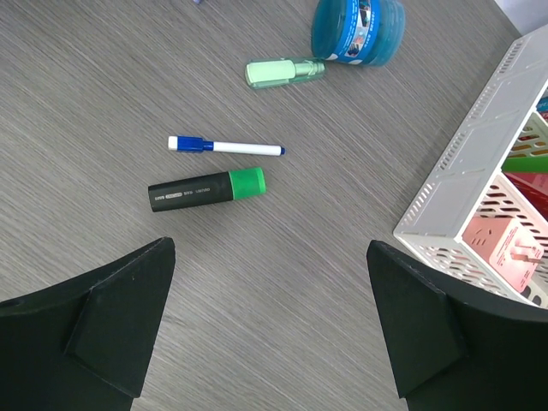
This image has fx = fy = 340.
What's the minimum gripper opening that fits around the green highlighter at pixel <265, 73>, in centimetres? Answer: 2.6 centimetres
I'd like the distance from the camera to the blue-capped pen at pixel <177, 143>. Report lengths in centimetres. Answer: 30.2 centimetres
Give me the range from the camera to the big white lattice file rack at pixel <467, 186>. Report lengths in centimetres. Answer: 32.7 centimetres
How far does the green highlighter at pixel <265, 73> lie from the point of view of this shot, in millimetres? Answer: 328 millimetres
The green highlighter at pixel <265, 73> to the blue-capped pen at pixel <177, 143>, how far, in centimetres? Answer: 11.1 centimetres
